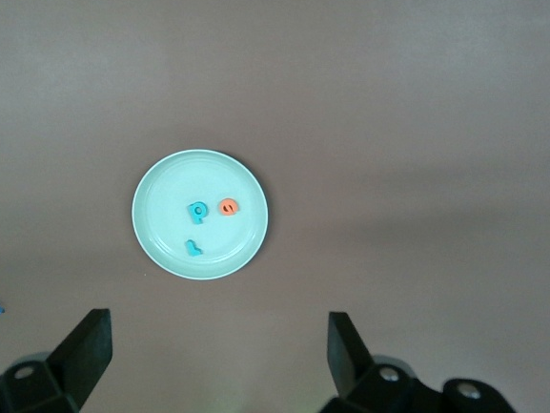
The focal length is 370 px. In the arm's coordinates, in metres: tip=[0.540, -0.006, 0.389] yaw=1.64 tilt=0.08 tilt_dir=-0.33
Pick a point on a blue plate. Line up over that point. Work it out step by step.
Blue plate: pixel (201, 238)
Going straight down, the gripper lands at: (245, 176)
Gap right in the picture ≈ -0.069 m
Gap up in the picture ≈ -0.099 m
Picture right, in the arm's axes = (cos(yaw), sin(yaw)) = (cos(1.64), sin(1.64)) = (-0.069, 0.998)
Picture up, in the arm's axes = (-sin(yaw), cos(yaw)) = (-0.998, -0.069)
Move = gap right * picture right + gap up * picture up = -0.069 * (-0.069, 0.998) + (-0.099) * (-0.998, -0.069) = (0.104, -0.062) m
New position = tip + move = (0.540, -0.006) + (0.104, -0.062) = (0.644, -0.068) m
Length of the move = sqrt(0.104^2 + (-0.062)^2) = 0.121 m
Lined up already (within 0.02 m)? 0.121 >= 0.02, so no
